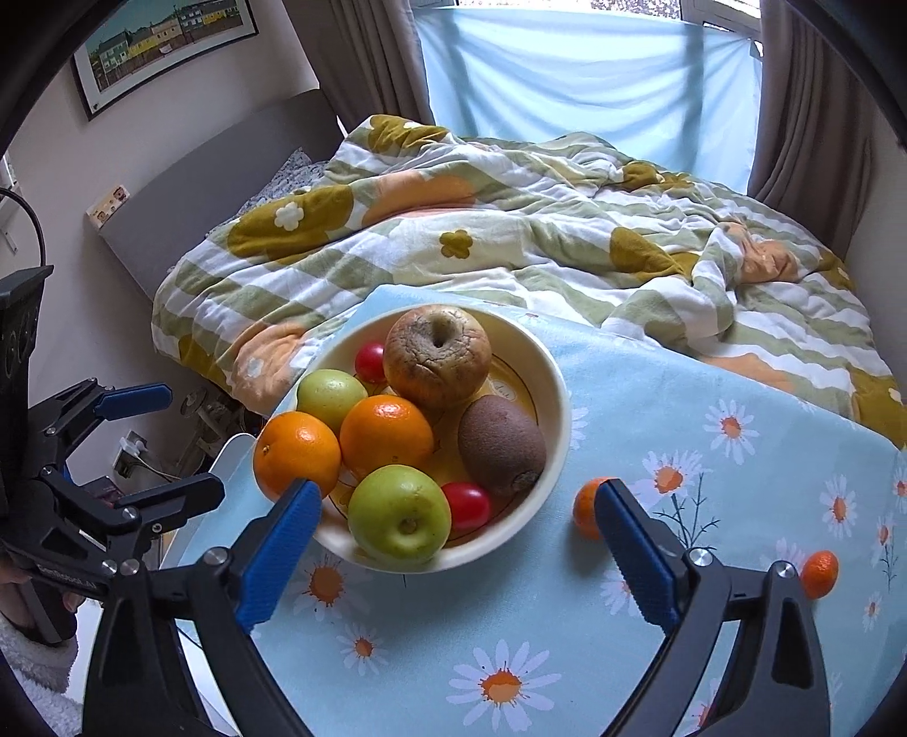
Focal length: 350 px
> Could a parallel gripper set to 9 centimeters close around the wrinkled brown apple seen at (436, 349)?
yes
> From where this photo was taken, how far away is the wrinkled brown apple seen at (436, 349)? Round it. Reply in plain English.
21 centimeters, roughly.
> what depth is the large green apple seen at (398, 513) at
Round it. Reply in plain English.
About 15 centimeters.
